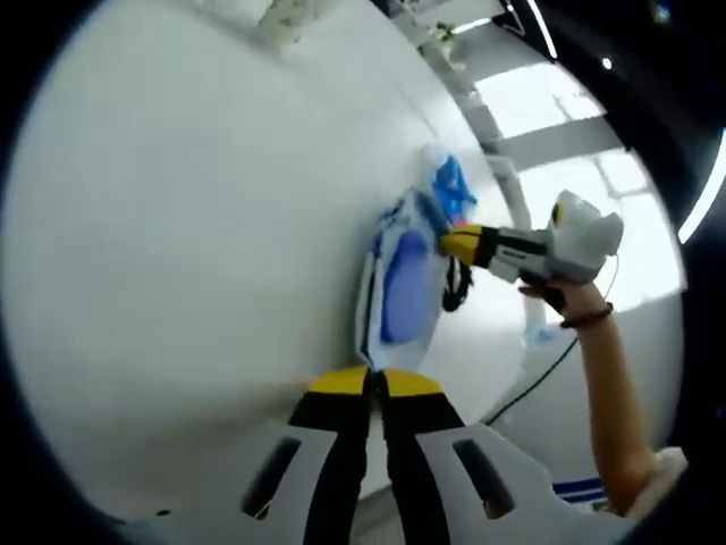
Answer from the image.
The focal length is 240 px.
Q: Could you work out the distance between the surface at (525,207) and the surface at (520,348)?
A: 179.8cm.
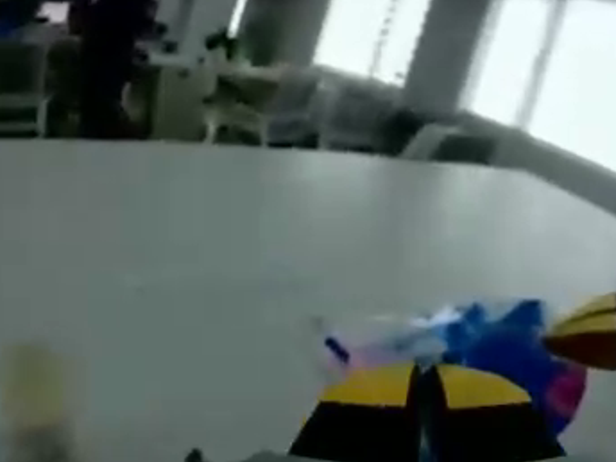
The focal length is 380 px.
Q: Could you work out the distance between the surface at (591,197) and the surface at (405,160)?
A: 140.1cm.
